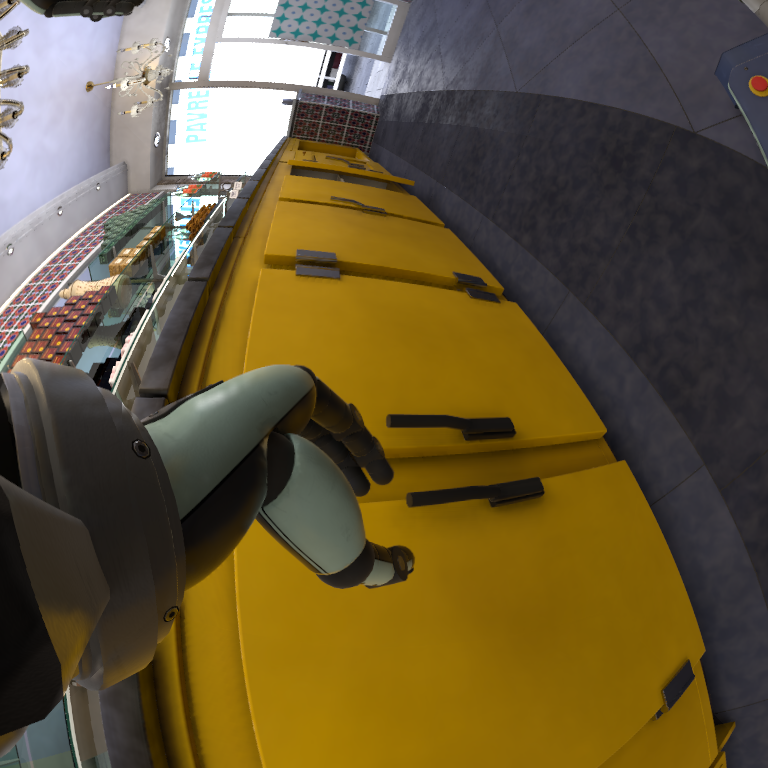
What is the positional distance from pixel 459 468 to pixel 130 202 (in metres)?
3.902

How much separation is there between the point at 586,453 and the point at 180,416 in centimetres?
65.7

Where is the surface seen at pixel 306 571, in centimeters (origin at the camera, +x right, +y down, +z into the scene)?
(-7.5, 18.1, 28.2)

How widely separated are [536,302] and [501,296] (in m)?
0.153

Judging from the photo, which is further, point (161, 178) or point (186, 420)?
point (161, 178)

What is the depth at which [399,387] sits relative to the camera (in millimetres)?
496

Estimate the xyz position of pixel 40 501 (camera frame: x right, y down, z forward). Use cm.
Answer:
(-2.4, 0.8, 1.3)

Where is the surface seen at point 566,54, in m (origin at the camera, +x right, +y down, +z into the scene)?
(0.641, -1.156, 0.630)

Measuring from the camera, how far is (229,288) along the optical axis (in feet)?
2.018

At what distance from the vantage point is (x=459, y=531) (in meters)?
0.354

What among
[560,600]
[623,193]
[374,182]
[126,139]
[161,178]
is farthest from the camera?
[161,178]

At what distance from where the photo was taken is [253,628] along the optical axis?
228 millimetres

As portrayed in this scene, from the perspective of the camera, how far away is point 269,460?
0.268 ft

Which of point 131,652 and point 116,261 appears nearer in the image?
point 131,652

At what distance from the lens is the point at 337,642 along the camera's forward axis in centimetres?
23.9

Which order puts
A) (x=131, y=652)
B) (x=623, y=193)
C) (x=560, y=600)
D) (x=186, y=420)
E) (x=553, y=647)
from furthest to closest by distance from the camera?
(x=623, y=193) > (x=560, y=600) > (x=553, y=647) > (x=186, y=420) > (x=131, y=652)

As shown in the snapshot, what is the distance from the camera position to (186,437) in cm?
6.2

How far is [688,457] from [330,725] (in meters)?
0.772

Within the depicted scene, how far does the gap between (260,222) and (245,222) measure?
6.0cm

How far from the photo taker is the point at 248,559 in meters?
0.273

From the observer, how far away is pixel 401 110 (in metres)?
2.180

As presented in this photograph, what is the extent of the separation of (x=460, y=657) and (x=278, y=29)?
4503mm

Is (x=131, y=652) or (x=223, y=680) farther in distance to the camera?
(x=223, y=680)
